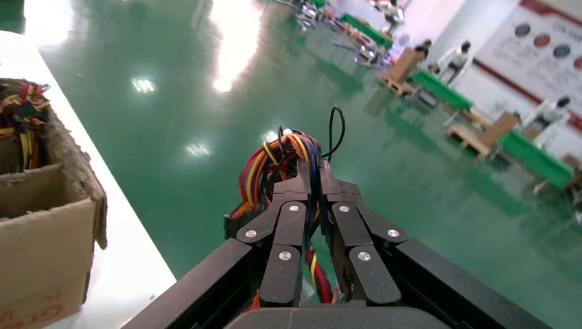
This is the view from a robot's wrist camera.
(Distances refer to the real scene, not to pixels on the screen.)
line length pixel 552,233 to pixel 130,83	5.26 meters
viewer distance to pixel 143,287	0.56 meters
range to pixel 552,233	4.00 meters
pixel 92,151 range from camera	0.74 meters
